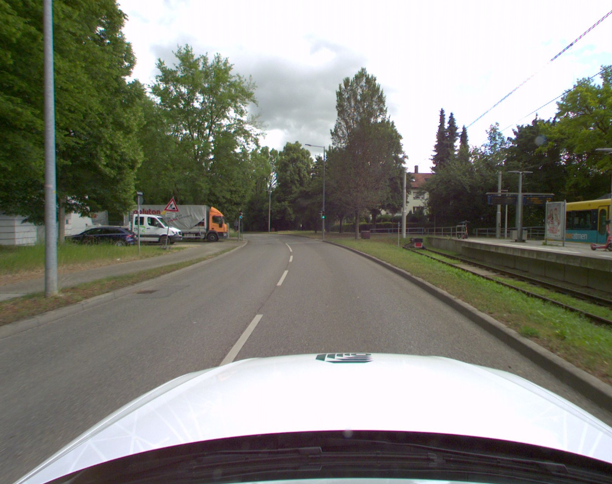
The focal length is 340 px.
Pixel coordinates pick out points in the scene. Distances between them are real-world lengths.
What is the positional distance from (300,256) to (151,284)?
8840 millimetres

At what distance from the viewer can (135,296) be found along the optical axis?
8.32 metres

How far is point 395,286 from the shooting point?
8.23 m

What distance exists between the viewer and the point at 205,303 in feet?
24.1

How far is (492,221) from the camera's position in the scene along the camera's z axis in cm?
3806

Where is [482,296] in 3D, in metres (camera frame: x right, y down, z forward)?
(3.29, 1.00, 6.04)

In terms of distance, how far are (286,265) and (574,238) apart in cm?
1809

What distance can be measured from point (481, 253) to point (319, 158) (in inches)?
1383

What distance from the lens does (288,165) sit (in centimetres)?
7735

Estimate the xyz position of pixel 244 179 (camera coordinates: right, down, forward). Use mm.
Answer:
(-6528, -6812, 37708)

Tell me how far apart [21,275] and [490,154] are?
45.1 meters

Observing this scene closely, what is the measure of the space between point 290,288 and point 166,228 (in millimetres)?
21110

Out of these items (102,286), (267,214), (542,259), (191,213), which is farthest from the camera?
(267,214)

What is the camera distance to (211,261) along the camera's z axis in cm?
1569

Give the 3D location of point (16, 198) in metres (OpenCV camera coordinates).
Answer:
(-11.09, -1.71, 14.25)

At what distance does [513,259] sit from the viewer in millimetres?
15345

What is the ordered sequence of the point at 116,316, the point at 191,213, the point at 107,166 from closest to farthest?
1. the point at 116,316
2. the point at 107,166
3. the point at 191,213

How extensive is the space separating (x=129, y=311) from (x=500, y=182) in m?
34.0

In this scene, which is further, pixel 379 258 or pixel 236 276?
pixel 379 258

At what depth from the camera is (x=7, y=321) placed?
18.8 feet

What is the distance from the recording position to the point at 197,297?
7871 millimetres

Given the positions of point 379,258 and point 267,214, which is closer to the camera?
point 379,258

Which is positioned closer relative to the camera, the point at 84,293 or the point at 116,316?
the point at 116,316
